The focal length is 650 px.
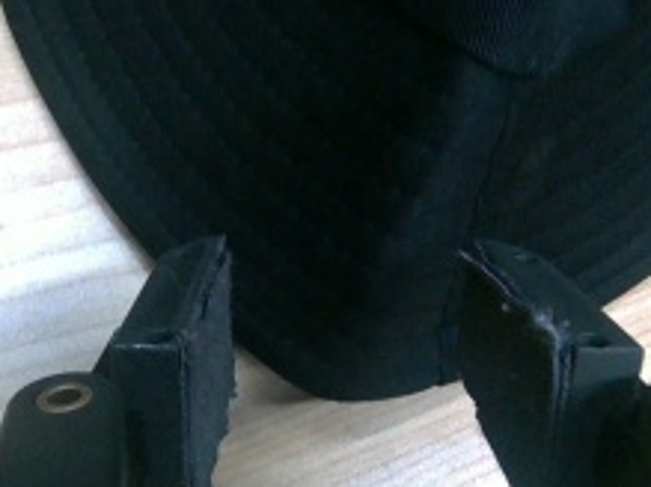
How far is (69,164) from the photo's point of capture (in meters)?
0.153

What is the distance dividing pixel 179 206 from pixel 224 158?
0.051 ft

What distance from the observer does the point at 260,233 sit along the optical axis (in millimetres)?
149

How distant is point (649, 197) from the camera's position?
18.8 centimetres

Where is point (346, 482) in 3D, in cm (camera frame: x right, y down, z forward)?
(0.4, 5.3, 14.2)

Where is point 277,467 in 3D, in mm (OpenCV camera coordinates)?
(-11, 49, 139)

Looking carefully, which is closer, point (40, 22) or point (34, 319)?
point (34, 319)

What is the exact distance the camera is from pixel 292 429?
0.144 metres

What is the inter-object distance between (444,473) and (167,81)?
0.114 m

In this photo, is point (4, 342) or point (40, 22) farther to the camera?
point (40, 22)

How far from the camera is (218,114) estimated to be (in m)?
0.156

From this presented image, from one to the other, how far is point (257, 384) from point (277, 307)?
0.019 meters

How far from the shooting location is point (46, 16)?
161 mm

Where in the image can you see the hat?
(373, 93)

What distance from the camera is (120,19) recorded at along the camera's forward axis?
0.528ft

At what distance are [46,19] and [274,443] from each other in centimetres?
11.9

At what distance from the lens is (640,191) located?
188 mm
